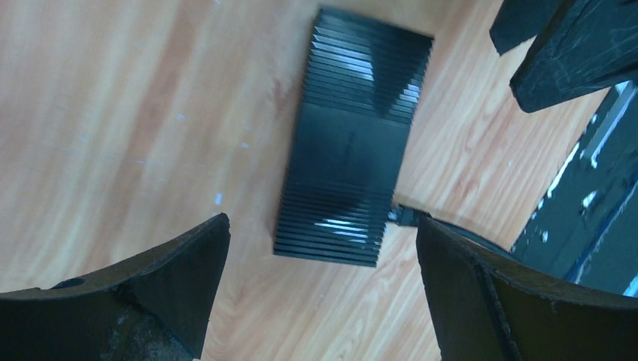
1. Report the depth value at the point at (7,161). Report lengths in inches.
Roughly 7.2 in.
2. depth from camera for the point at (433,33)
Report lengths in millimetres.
It's about 201 mm away.
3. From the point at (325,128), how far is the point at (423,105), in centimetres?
They're about 7.4 cm apart.
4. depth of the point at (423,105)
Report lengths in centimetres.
21.1 cm or so.
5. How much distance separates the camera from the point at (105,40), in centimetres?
17.7 cm.
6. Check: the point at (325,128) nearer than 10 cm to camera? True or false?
False.
